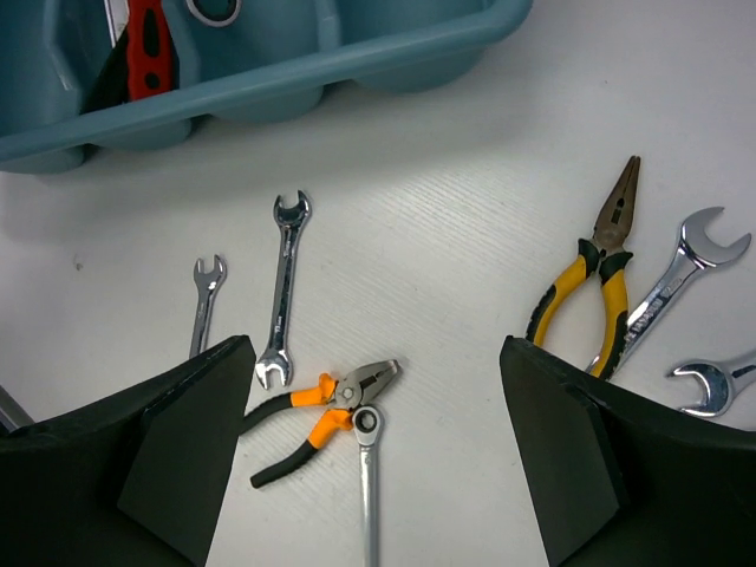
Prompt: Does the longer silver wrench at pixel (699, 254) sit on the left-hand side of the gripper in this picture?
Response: No

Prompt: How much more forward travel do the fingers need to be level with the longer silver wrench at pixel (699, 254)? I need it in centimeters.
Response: 12.1 centimeters

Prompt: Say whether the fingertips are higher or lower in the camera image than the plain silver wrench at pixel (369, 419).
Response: Higher

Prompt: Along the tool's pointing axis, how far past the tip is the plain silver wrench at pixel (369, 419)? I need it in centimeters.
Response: 6.1 centimeters

